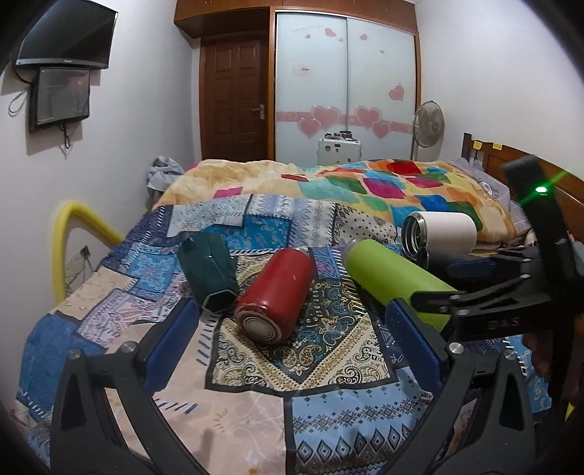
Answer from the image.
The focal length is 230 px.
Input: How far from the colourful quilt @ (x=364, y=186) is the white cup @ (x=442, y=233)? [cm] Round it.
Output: 51 cm
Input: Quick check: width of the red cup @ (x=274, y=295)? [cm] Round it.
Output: 6 cm
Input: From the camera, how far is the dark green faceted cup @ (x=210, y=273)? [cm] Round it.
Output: 24 cm
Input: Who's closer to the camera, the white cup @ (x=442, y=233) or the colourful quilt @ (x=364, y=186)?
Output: the white cup
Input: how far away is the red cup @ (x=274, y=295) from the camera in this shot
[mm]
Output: 203 mm
